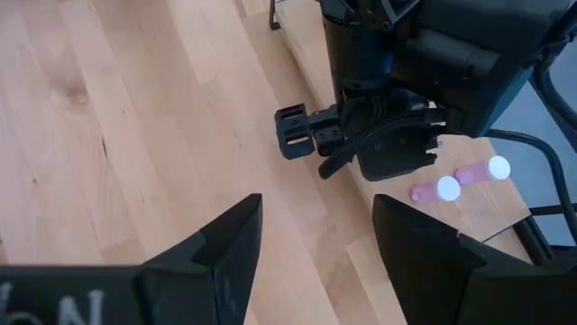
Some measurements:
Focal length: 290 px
Looking through the camera, the white cap located at (447, 184) is about 30.7 centimetres away.
The real-world width of the white cap located at (447, 184) is close to 2.6 centimetres.
